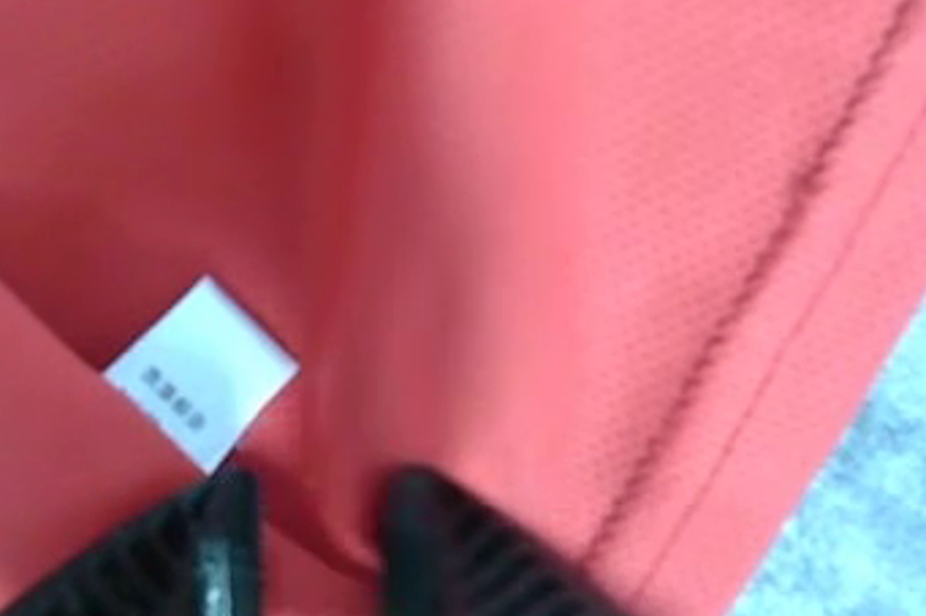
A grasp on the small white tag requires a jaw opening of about 0.6 in.
